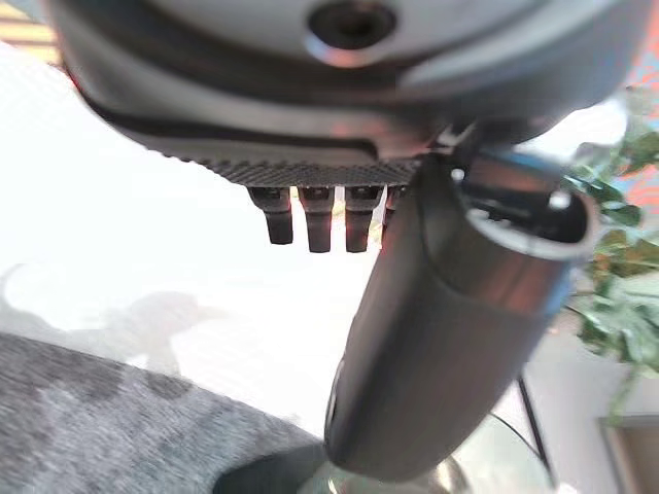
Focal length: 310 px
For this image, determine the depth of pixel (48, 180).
42.3 centimetres

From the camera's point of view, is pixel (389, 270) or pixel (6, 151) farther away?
Pixel (6, 151)

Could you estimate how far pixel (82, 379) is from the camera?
37.8 centimetres

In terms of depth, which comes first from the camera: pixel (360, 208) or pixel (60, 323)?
Pixel (360, 208)

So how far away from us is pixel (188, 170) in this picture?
56.9 centimetres

